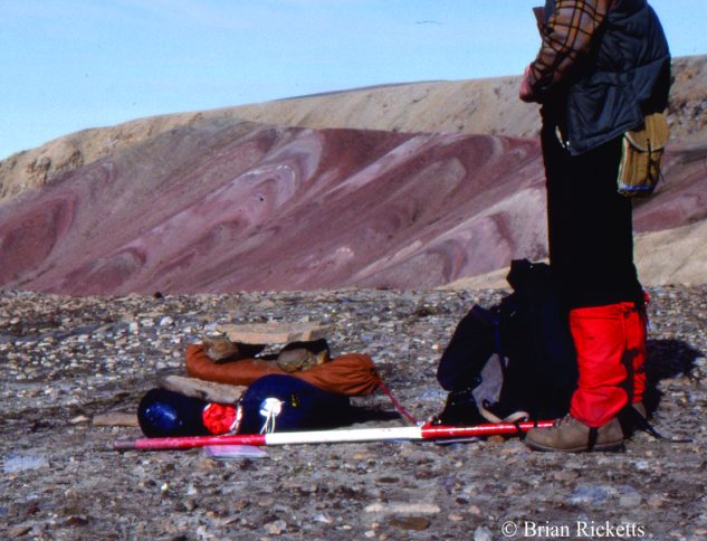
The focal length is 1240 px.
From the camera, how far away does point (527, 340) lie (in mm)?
5219

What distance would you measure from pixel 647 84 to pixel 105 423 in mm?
3128

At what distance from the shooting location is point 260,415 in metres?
5.42

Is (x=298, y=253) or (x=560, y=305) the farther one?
(x=298, y=253)

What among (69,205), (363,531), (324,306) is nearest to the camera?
(363,531)

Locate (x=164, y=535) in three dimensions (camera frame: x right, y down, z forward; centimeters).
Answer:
(-63, 88, 415)

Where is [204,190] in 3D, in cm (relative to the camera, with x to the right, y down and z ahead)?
(-421, -226, 3493)

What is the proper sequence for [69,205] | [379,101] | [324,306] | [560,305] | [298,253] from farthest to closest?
1. [379,101]
2. [69,205]
3. [298,253]
4. [324,306]
5. [560,305]

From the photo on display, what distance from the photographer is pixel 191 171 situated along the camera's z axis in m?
37.3

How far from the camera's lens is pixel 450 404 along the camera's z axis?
544 centimetres

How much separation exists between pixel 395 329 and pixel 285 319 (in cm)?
122

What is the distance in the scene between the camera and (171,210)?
1351 inches

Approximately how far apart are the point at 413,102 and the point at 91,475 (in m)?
40.3

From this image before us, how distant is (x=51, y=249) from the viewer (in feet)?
117

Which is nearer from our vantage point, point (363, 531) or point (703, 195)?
point (363, 531)

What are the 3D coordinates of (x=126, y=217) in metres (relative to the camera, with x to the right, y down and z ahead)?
(-6.60, -1.54, 35.83)

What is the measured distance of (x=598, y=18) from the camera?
4.52m

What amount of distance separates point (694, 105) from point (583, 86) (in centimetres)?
2798

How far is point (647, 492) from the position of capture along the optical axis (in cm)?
437

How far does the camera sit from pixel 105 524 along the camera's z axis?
14.1ft

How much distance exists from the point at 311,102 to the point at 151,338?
4128cm

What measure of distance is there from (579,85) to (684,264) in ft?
40.3

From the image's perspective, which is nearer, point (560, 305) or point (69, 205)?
point (560, 305)
